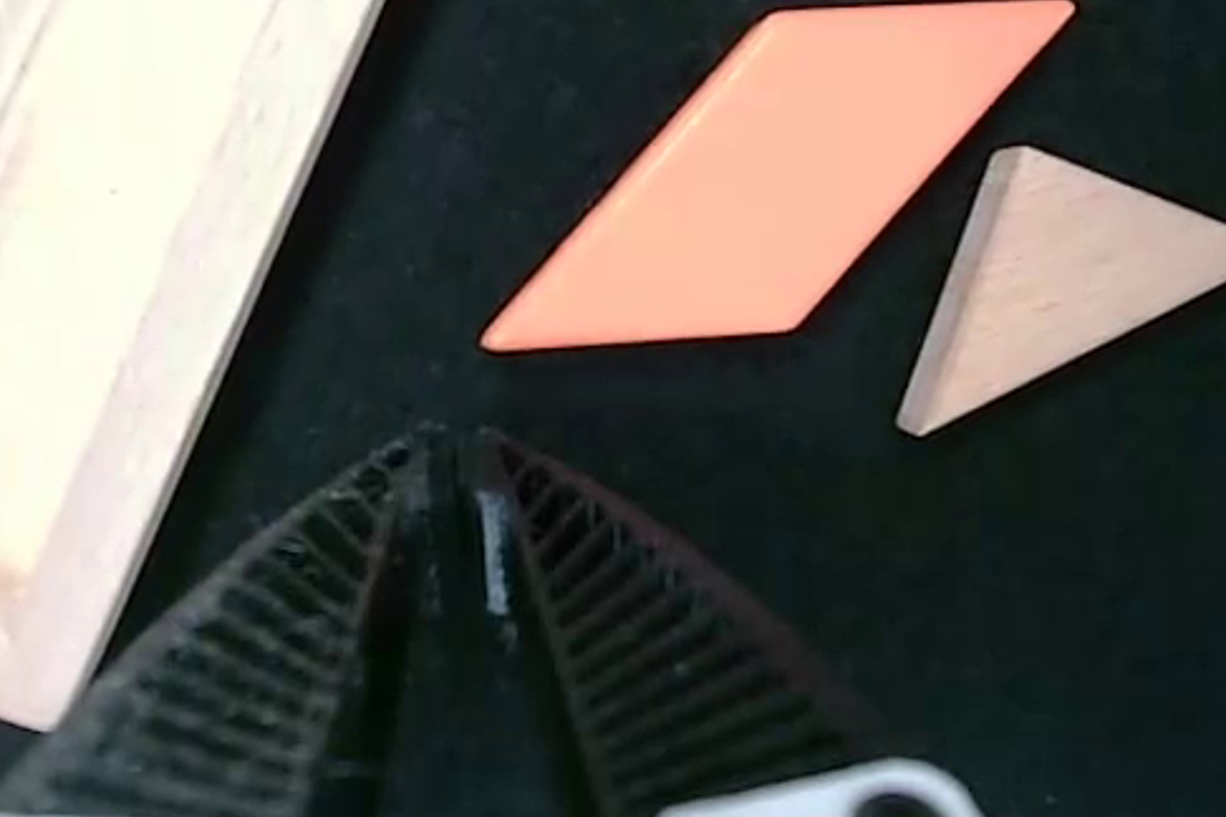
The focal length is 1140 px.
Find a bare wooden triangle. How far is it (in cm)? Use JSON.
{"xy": [1070, 281], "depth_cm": 13.5}
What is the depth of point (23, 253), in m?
0.129
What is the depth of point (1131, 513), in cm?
14.4
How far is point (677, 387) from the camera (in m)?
0.138
